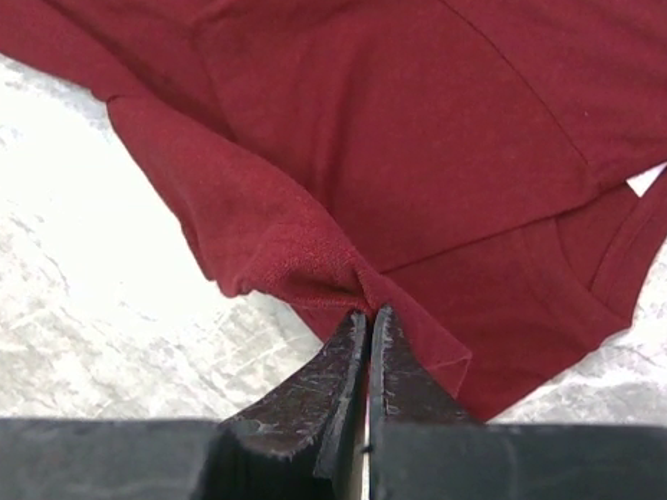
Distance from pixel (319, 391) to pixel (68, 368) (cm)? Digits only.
29.7
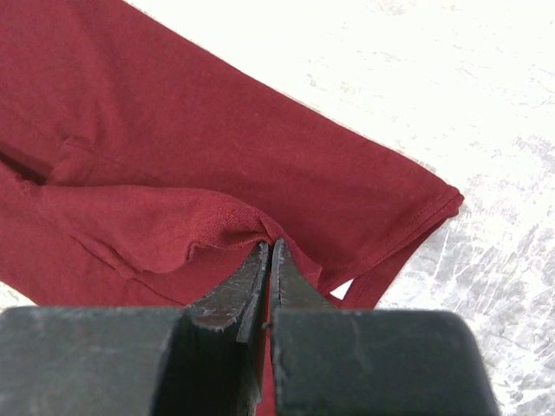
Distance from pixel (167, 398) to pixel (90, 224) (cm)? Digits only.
26.2
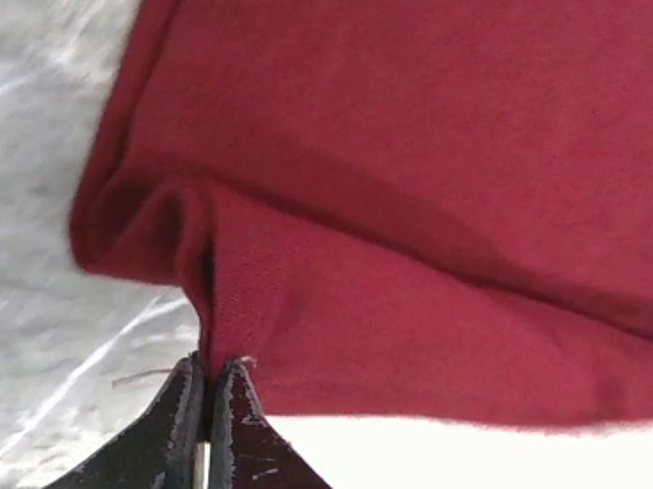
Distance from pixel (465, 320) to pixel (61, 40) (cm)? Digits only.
16.3
